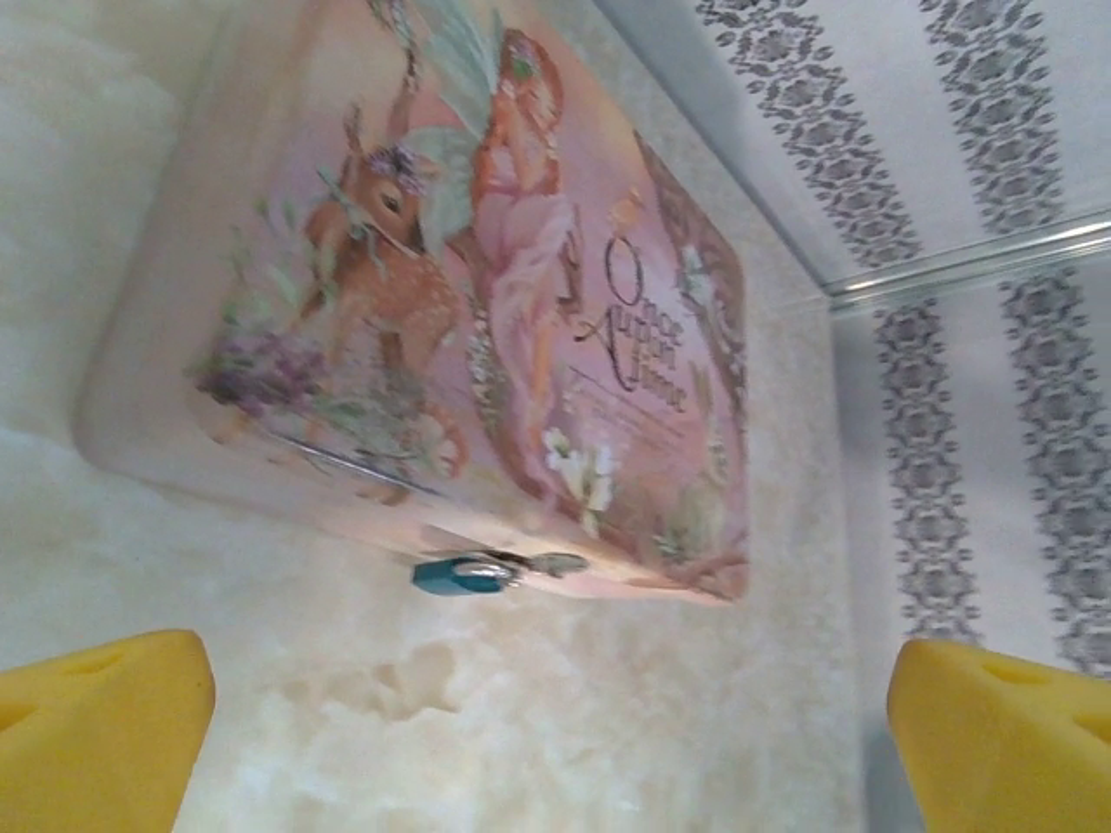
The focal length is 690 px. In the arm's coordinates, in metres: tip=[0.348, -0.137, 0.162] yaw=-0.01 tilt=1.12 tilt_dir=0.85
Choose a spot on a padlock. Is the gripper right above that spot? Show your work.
Padlock: at (460, 575)
Going straight down, the gripper lands at: (99, 646)
Gap right in the picture ~ 0.094 m
Gap up in the picture ~ 0.023 m
Picture right, in the arm's axes = (cos(yaw), sin(yaw)) = (cos(-0.01), sin(-0.01)) = (1.000, -0.010)
Picture up, in the arm's axes = (-sin(yaw), cos(yaw)) = (0.010, 1.000)
Move = gap right * picture right + gap up * picture up = 0.094 * (1.000, -0.010) + 0.023 * (0.010, 1.000) = (0.094, 0.022) m
Goal = tip + move = (0.348, -0.137) + (0.094, 0.022) = (0.442, -0.115) m
Distance to move = sqrt(0.094**2 + 0.022**2) = 0.097 m
Lined up (within 0.02 m)? 0.097 >= 0.02, so no
